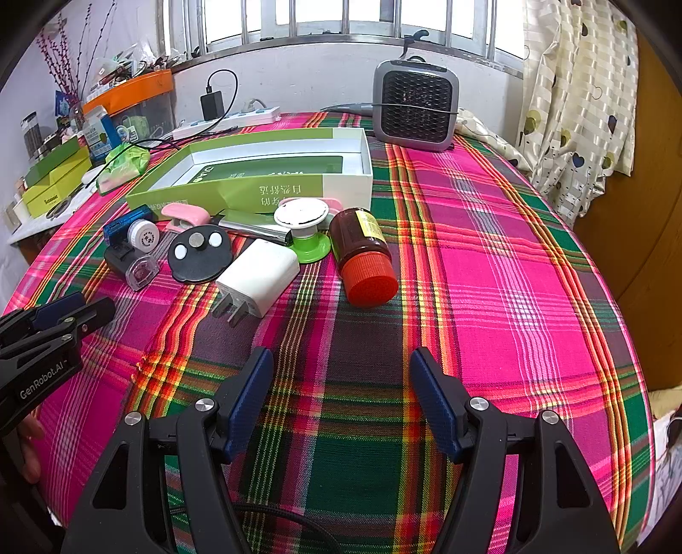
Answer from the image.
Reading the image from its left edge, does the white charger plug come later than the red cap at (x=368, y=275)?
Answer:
No
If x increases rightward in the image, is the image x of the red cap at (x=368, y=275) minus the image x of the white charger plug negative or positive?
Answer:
Positive
